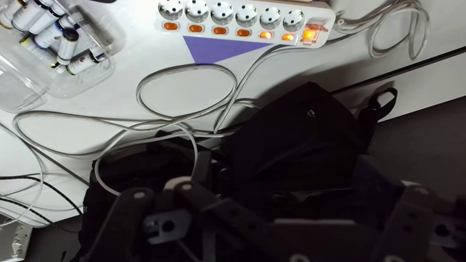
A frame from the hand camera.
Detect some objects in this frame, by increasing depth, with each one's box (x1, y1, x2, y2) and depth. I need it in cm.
- small paint bottle: [29, 3, 65, 35]; 43.3 cm
- small paint bottle: [56, 28, 79, 65]; 44.8 cm
- small paint bottle: [34, 15, 74, 49]; 45.4 cm
- small paint bottle: [72, 11, 104, 54]; 45.7 cm
- white power strip: [154, 0, 336, 48]; 47.7 cm
- small paint bottle: [20, 37, 56, 67]; 48.5 cm
- small paint bottle: [66, 51, 107, 75]; 49.9 cm
- black backpack: [221, 83, 397, 219]; 51.0 cm
- white cable: [13, 0, 430, 195]; 51.7 cm
- clear plastic container: [0, 27, 115, 113]; 52.2 cm
- purple paper triangle: [183, 36, 271, 64]; 53.1 cm

